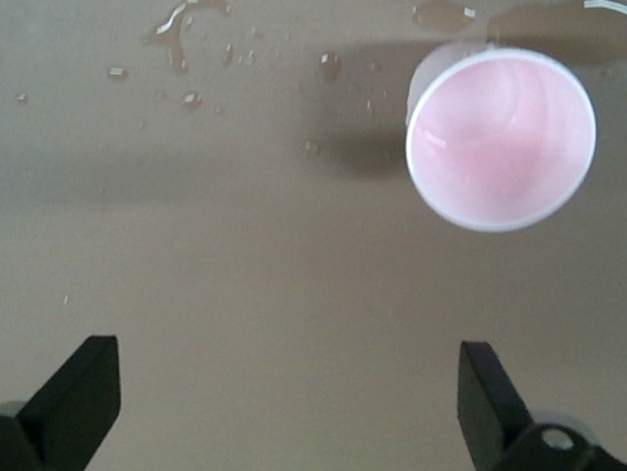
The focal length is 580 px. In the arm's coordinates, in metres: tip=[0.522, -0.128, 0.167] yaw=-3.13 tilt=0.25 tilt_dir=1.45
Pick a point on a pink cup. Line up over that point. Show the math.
Pink cup: pixel (502, 124)
Going straight down, the gripper lands at: (318, 161)
Gap right in the image ≈ 0.099 m
Gap up in the image ≈ 0.025 m
Image right, in the arm's axes = (cos(yaw), sin(yaw)) = (cos(-3.13), sin(-3.13)) = (-1.000, -0.012)
Image up, in the arm's axes = (-sin(yaw), cos(yaw)) = (0.012, -1.000)
Move = gap right × image right + gap up × image up = 0.099 × (-1.000, -0.012) + 0.025 × (0.012, -1.000) = (-0.099, -0.026) m
Target = tip + move = (0.522, -0.128) + (-0.099, -0.026) = (0.423, -0.154) m
Distance to move = √((-0.099)² + (-0.026)²) = 0.102 m
Lined up before the move (within 0.02 m)? 0.102 ≥ 0.02, so no
